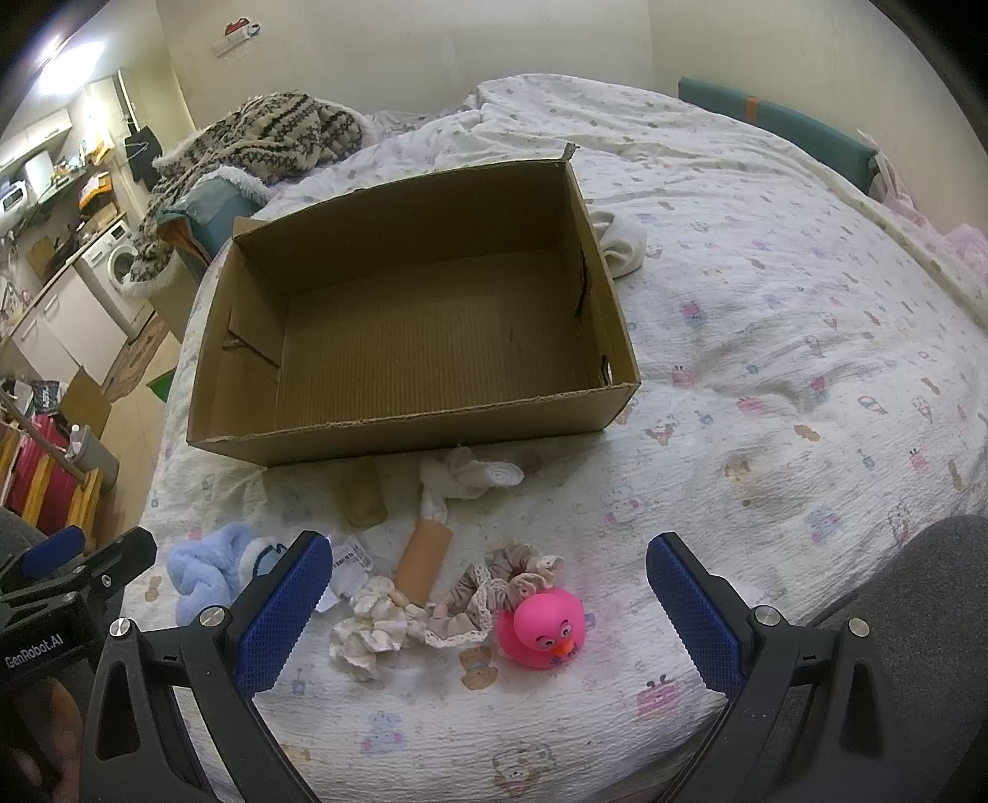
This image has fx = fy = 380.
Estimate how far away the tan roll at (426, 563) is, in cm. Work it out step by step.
Real size ≈ 2.4 cm
Edges: (402, 553), (440, 569)
Size in pixels = √((440 − 402)² + (569 − 553)²) = 41 px
Depth = focal length × real size / size in pixels = 380 × 2.4 / 41 = 22.2 cm
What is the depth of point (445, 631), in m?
0.161
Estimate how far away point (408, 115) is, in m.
1.154
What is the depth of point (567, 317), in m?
0.298
